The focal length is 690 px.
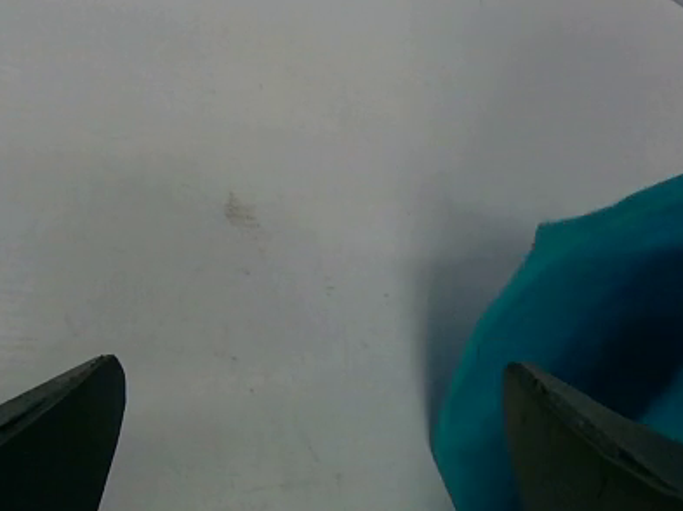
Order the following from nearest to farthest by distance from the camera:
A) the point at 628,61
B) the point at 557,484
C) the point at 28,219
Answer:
the point at 557,484, the point at 28,219, the point at 628,61

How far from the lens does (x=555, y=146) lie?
47.6cm

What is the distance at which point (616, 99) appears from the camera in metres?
0.54

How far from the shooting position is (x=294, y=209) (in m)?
0.33

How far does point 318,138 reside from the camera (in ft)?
1.15

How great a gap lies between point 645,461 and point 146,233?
234 millimetres

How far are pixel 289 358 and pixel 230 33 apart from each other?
15.5 centimetres

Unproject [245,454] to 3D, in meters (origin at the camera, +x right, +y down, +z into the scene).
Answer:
(-0.042, 0.088, 0.296)

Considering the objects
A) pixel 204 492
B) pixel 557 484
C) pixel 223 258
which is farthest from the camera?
pixel 223 258

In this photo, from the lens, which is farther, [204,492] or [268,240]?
[268,240]

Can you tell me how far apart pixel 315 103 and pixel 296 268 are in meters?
0.09

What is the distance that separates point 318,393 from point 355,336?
3.6 centimetres

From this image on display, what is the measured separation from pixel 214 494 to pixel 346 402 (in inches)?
3.17

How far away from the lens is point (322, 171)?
0.35 metres

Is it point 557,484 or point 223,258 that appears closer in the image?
point 557,484

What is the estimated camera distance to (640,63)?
1.869 feet

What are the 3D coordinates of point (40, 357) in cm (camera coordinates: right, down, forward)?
(-11.2, 3.8, 25.2)

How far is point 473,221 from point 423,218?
0.04 m

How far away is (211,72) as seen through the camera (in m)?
0.32

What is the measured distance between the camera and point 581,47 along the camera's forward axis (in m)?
0.52

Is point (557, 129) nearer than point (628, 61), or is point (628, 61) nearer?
point (557, 129)

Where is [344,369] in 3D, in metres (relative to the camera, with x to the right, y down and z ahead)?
(0.002, 0.057, 0.336)

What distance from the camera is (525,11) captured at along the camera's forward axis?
47.8 cm
